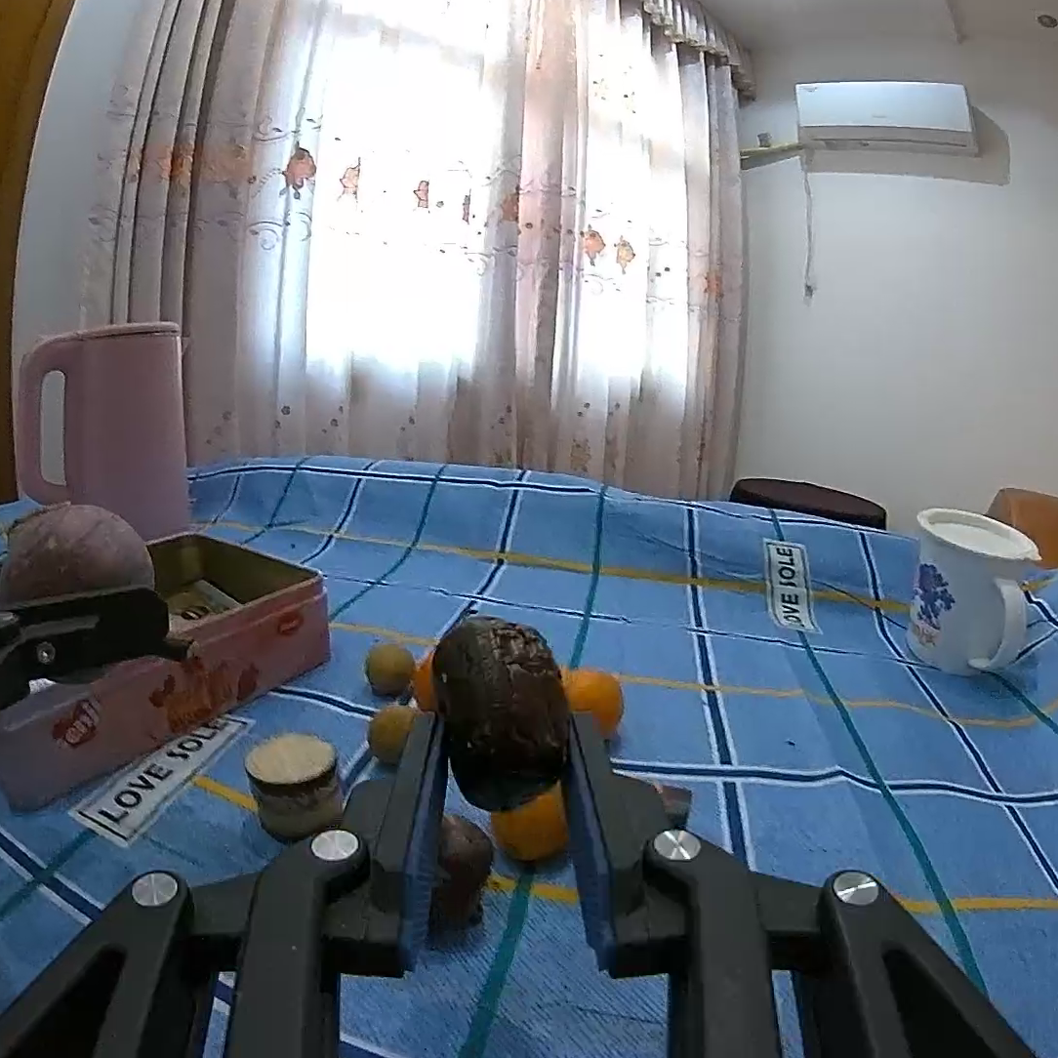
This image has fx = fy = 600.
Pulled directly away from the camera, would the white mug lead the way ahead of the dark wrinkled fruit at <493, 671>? Yes
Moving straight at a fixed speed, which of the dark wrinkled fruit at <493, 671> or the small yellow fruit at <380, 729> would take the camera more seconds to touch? The small yellow fruit
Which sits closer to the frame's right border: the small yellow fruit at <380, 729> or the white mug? The white mug
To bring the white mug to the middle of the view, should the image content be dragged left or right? Left
